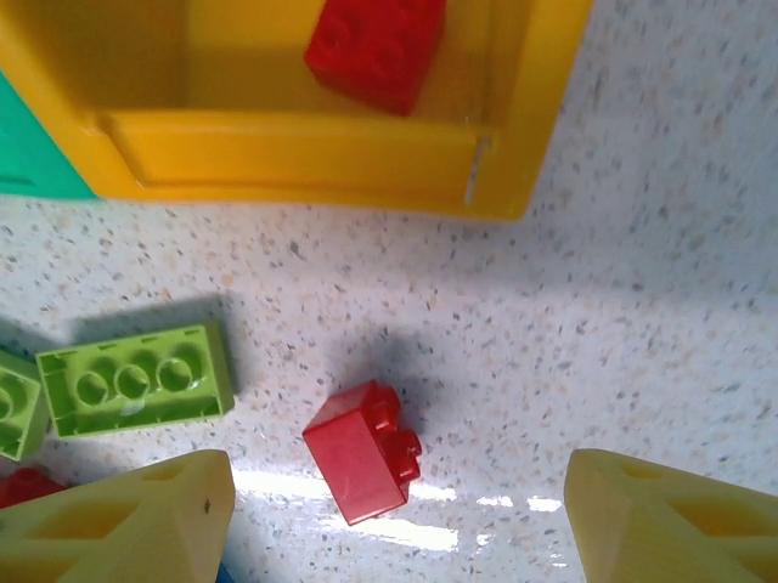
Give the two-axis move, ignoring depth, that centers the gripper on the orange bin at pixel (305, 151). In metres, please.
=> Left: 0.023 m / up: 0.052 m.
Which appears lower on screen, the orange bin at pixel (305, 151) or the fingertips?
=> The fingertips.
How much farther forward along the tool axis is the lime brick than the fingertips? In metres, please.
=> Roughly 0.068 m.
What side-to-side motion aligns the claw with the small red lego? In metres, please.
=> Left: 0.009 m.
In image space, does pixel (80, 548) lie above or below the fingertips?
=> Below.
